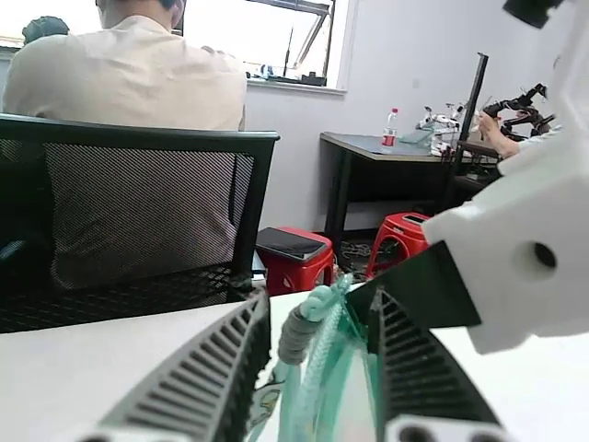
### Camera-to-spot at pixel (278, 124) range? Roughly is fine.
about 96 inches

### What's the distance to the spot at pixel (401, 364) from the camera position? Roughly is fine.
about 4 inches

### Could you estimate how far the spot at pixel (571, 411) is from the camera? Roughly is fine.
about 15 inches

### Estimate the distance from the camera to the spot at pixel (411, 80). Roughly is fine.
about 104 inches

### How much further away from here is the spot at pixel (78, 65) than the spot at pixel (74, 373)? Roughly is fine.
about 10 inches

